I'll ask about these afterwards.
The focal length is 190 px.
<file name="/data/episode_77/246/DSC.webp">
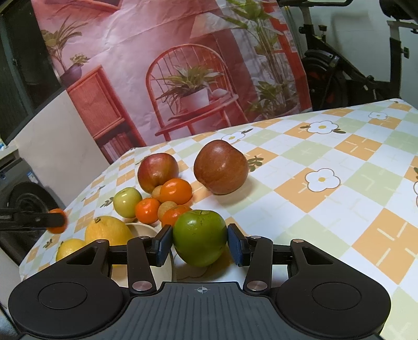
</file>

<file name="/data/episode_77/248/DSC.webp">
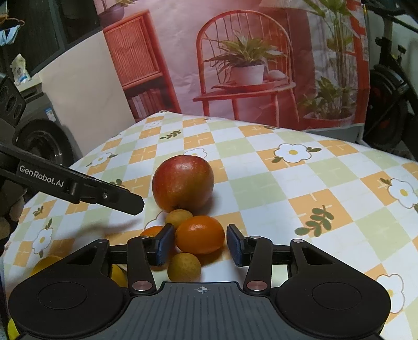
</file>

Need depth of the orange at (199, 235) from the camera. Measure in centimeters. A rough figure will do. 15 cm
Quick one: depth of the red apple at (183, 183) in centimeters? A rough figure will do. 19 cm
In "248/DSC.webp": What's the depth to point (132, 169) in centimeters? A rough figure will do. 33 cm
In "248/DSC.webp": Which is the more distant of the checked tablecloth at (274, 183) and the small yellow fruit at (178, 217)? the checked tablecloth
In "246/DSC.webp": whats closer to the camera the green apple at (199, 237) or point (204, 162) the green apple at (199, 237)
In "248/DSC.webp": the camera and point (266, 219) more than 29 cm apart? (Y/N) N
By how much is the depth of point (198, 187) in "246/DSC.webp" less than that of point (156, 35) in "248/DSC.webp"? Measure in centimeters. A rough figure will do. 30 cm
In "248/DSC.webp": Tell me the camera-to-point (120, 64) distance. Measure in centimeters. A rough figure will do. 67 cm
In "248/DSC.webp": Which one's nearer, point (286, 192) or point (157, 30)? point (286, 192)
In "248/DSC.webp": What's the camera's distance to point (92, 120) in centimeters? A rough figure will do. 112 cm
